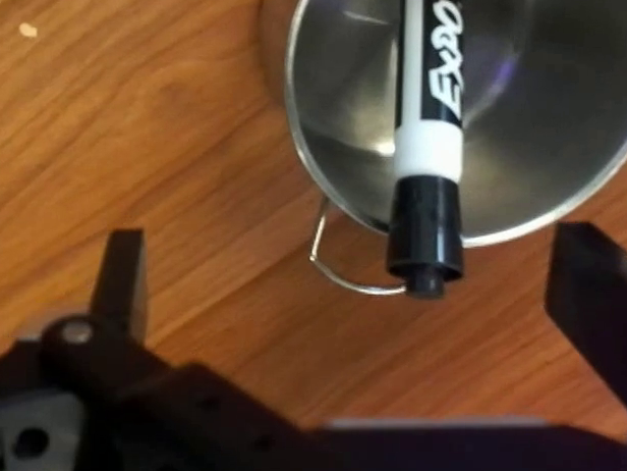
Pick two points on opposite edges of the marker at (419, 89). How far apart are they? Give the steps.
Physical span ≈ 1.6 cm
Edge pixels: (396, 89), (463, 89)
Span in the image = 463 - 396 = 67 px
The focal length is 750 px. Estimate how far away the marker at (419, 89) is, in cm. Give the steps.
Depth = focal length * physical span / span in the image = 750 * 1.6 / 67 = 17.9 cm
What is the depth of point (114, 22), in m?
0.237
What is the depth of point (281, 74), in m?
0.181
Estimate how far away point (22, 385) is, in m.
0.109
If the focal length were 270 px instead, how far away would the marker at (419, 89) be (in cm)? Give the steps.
Depth = focal length * physical span / span in the image = 270 * 1.6 / 67 = 6.4 cm
